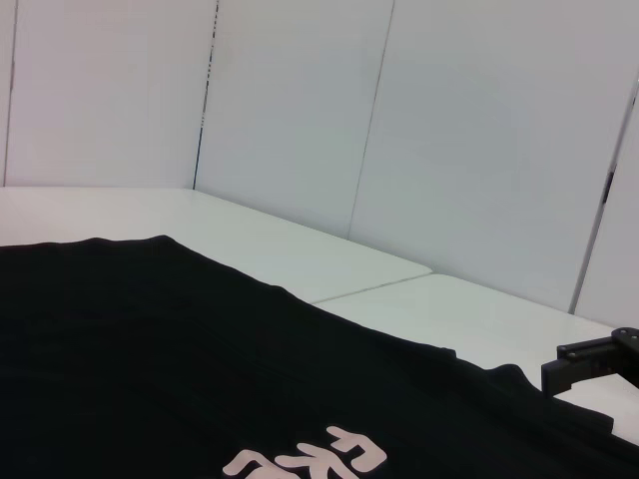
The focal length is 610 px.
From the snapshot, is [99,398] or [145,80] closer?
[99,398]

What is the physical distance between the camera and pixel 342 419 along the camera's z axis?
1.380ft

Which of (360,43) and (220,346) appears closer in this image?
(220,346)

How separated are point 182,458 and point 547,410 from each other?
0.971 feet

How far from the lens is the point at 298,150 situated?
101.7cm

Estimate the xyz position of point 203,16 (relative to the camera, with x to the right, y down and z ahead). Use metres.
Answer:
(-0.192, -0.398, 1.074)

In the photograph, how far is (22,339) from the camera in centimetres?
45.2

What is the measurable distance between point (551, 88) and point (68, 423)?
0.69 m

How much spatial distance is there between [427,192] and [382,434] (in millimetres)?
539

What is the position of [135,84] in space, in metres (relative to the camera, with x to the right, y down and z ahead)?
(-0.294, -0.263, 1.013)

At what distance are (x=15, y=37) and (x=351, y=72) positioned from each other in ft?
1.59

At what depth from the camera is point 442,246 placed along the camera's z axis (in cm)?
89.1

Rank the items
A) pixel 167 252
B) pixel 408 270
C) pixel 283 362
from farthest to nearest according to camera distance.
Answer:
pixel 408 270, pixel 167 252, pixel 283 362

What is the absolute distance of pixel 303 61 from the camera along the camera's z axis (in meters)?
0.99

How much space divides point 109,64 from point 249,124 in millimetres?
243

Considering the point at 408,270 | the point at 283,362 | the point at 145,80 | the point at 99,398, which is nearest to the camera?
the point at 99,398

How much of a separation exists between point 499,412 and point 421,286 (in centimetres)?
33.7

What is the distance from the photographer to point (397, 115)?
2.976 feet

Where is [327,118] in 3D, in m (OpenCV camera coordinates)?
(0.024, -0.201, 0.977)

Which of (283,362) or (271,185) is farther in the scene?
(271,185)

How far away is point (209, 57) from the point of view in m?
1.10

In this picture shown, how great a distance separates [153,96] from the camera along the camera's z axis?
104.4 cm

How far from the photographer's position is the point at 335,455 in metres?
0.38
